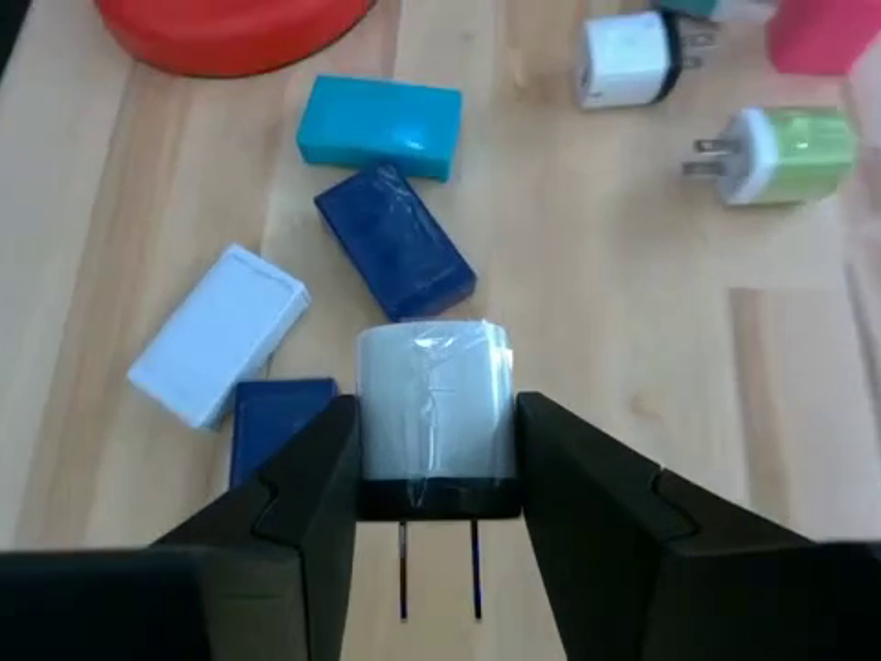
> check: width of the green plug < 45 millimeters? True or false?
True.
> Determine the length of the teal block @ 380,125. Measure in mm. Roughly is fine. Leave out the unit.
64
> When you look at this photo, can you tell me which of the two, the green plug or the white plug cube, is positioned farther away from the camera that took it?
green plug
> In this picture, how far from the camera is the pale block @ 217,335? Measure in mm. Roughly is fine. Leave out the unit.
212
